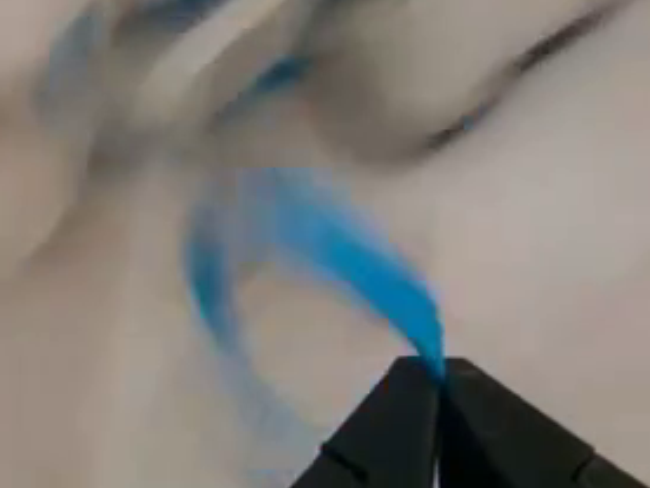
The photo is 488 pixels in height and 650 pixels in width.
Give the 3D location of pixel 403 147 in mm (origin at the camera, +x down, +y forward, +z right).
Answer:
(-25, 200, 21)

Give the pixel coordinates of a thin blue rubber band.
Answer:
(302,253)

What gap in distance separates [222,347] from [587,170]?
0.107 meters

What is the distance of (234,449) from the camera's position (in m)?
0.187

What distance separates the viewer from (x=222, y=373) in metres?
0.190

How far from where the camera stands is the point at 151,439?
18.7cm

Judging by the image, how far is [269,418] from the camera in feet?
0.619

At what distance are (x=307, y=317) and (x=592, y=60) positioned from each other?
104 mm

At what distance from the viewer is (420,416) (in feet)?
0.275

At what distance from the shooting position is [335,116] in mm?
200

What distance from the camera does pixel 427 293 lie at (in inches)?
7.63

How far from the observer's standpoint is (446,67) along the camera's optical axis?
0.204 meters

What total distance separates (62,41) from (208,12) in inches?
1.50

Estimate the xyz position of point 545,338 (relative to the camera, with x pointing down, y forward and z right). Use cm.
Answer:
(2.4, 19.5, 5.7)

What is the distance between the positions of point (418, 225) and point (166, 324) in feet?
0.225
